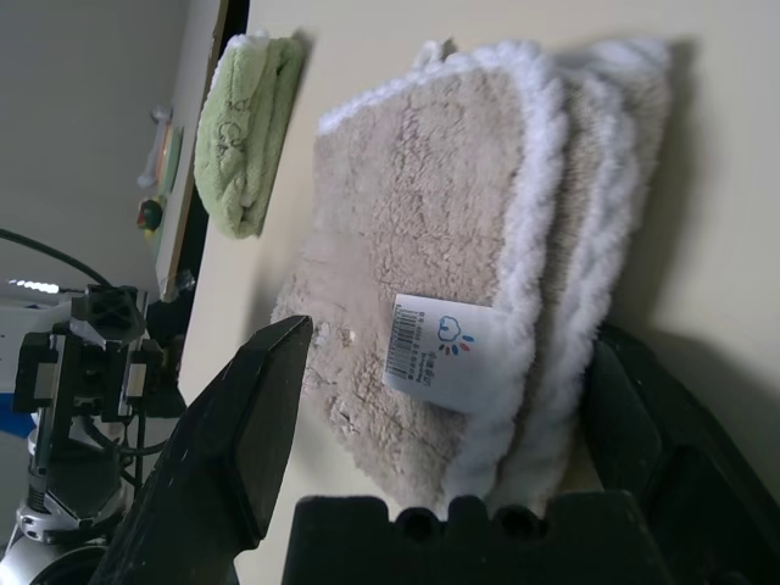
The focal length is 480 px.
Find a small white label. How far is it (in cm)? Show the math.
Pixel: (445, 355)
Opposite edges: (435, 404), (451, 301)
Apparent size = √((451 − 435)² + (404 − 301)²) = 104 px
True size ≈ 2.6 cm
Depth = focal length × true size / apparent size = 480 × 2.6 / 104 = 12.0 cm
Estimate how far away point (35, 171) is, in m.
1.73
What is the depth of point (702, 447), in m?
0.07
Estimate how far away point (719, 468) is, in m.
0.07
